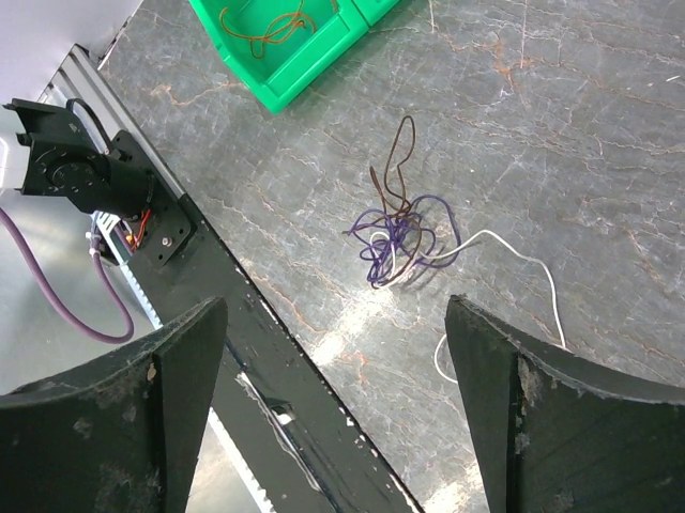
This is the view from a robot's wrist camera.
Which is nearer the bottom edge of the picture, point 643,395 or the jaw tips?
Point 643,395 is closer to the bottom edge than the jaw tips.
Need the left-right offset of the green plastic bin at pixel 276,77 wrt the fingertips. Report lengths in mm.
About 54 mm left, I think.
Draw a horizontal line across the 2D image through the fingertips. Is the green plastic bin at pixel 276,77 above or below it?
The green plastic bin at pixel 276,77 appears above the fingertips in the 2D image.
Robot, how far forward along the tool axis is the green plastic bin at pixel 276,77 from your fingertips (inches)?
11.8 in ahead.
